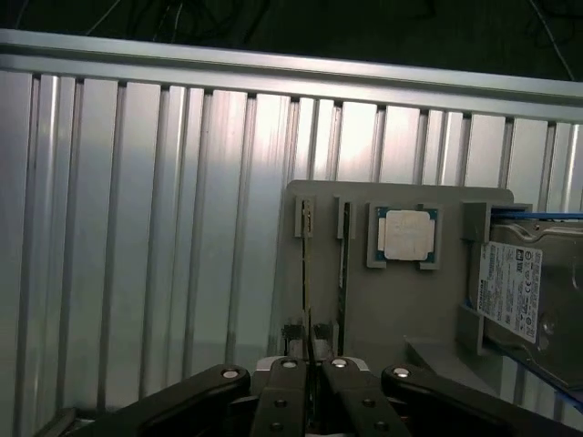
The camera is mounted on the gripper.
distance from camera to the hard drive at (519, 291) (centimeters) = 24.6
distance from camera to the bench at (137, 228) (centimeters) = 32.8
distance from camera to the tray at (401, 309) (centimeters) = 32.3
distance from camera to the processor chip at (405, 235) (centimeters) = 30.9
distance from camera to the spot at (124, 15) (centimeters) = 111.7
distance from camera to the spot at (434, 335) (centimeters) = 32.4
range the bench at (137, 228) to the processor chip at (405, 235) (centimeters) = 24.1
